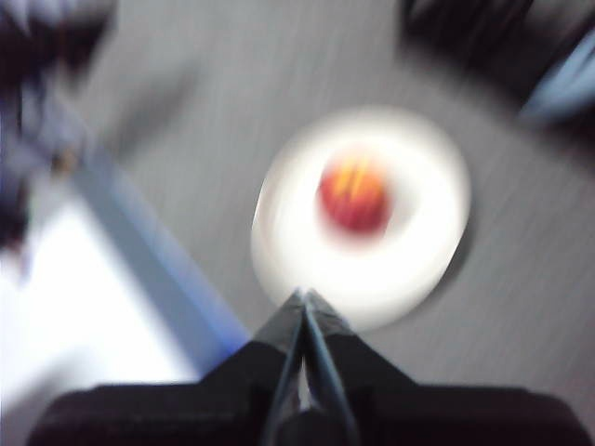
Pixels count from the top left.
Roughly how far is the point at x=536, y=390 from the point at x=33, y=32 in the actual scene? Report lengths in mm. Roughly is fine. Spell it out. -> Five hundred thirty-nine millimetres
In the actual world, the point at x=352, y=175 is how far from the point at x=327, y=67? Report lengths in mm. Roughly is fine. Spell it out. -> Two hundred thirty millimetres
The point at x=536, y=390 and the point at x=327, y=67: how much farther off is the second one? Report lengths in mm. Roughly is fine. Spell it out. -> Two hundred twelve millimetres
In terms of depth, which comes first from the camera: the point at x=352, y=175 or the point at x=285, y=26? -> The point at x=352, y=175
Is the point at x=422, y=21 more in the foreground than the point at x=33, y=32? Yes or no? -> No
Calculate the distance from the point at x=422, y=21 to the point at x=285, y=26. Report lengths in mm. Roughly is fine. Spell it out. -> Two hundred millimetres
